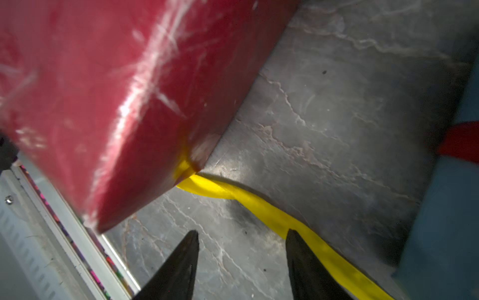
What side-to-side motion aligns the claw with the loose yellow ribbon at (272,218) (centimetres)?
2 centimetres to the right
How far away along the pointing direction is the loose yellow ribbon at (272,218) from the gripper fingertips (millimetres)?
19 millimetres
